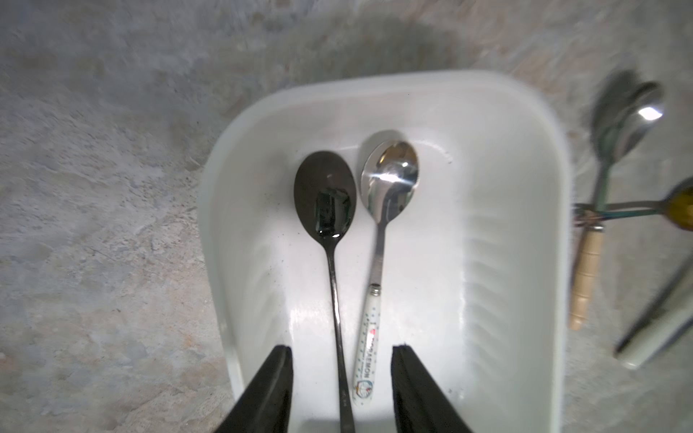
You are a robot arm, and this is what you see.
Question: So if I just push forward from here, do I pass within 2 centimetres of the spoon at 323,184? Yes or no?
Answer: no

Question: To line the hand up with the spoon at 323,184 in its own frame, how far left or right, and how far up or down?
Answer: 1.2 centimetres left, 3.8 centimetres up

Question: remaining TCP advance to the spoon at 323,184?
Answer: 8.2 centimetres

